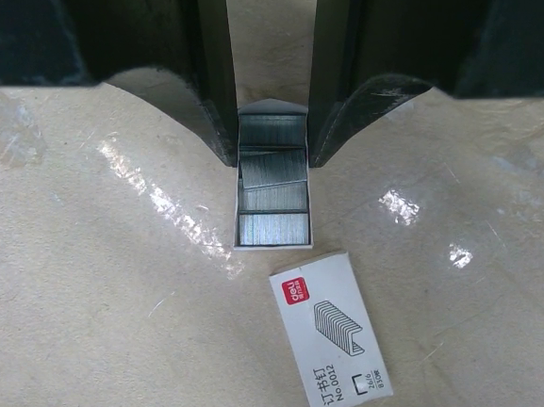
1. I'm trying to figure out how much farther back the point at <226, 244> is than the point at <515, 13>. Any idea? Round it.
12cm
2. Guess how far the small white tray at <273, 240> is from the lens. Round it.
14cm
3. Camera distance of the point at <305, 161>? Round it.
14cm
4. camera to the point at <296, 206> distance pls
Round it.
14cm
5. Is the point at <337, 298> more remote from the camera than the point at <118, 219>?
Nope
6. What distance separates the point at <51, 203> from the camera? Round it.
16cm
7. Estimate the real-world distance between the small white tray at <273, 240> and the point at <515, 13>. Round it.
12cm
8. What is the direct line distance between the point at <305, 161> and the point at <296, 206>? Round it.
2cm
